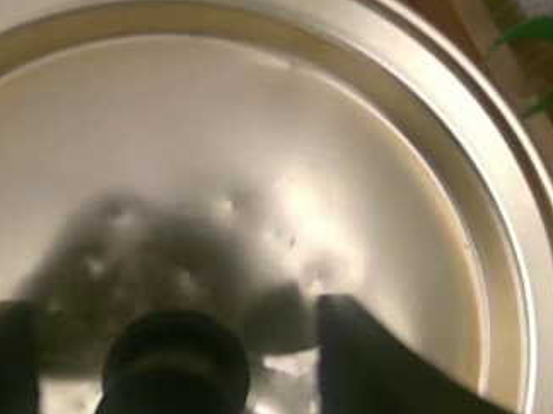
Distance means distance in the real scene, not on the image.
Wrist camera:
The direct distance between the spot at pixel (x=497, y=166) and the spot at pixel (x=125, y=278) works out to 78 mm.
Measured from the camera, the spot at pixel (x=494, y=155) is 134 mm away.
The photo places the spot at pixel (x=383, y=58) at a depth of 129 mm.
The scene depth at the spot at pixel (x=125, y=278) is 135 mm.
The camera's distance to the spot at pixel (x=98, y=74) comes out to 133 mm.
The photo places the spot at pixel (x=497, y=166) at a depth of 134 mm.
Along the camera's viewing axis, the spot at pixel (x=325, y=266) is 141 mm out.
